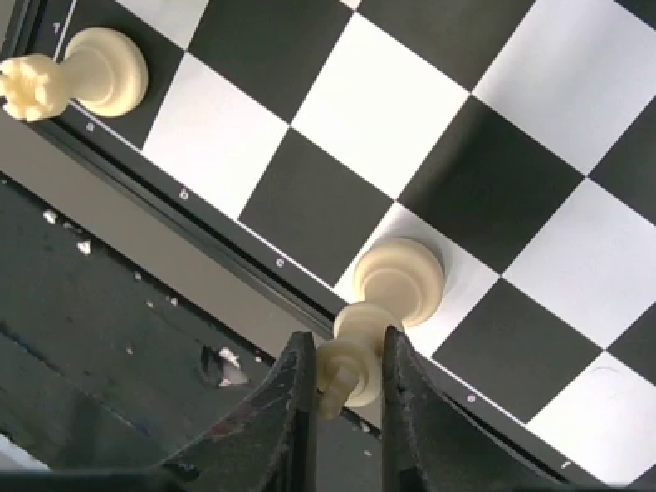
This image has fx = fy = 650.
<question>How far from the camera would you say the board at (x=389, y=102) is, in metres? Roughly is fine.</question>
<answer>Roughly 0.17 metres from the viewpoint.</answer>
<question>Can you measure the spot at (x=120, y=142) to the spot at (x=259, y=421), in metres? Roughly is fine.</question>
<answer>Straight line: 0.13 metres.</answer>
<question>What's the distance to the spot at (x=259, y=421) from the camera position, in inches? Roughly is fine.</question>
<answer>Roughly 4 inches.</answer>
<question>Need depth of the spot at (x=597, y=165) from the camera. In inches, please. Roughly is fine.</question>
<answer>6 inches or so.</answer>
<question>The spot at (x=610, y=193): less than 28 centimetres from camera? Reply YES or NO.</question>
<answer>YES</answer>
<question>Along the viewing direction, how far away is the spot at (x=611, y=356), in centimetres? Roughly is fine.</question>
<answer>The spot at (x=611, y=356) sits about 17 centimetres away.</answer>
